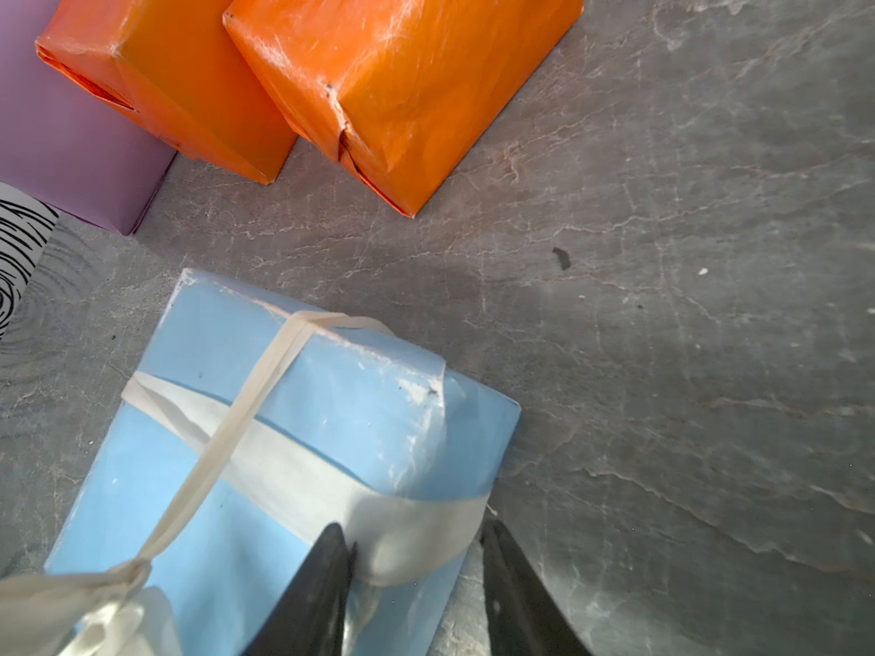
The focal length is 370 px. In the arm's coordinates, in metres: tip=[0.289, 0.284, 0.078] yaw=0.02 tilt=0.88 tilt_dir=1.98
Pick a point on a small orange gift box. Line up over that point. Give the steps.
Small orange gift box: pixel (151, 53)
Where the gripper would land: (416, 539)
Offset right in the image ≈ -0.140 m
Offset up in the image ≈ 0.208 m
Image right, in the arm's axes = (cos(yaw), sin(yaw)) = (cos(0.02), sin(0.02)) = (1.000, 0.020)
Image up, in the arm's axes = (-sin(yaw), cos(yaw)) = (-0.020, 1.000)
Move = offset right * image right + offset up * image up = -0.140 * (1.000, 0.020) + 0.208 * (-0.020, 1.000) = (-0.144, 0.205) m
New position = tip + move = (0.289, 0.284) + (-0.144, 0.205) = (0.145, 0.489) m
Length of the move = sqrt((-0.144)^2 + 0.205^2) = 0.251 m
Lined up already (within 0.02 m)? 0.251 >= 0.02, so no
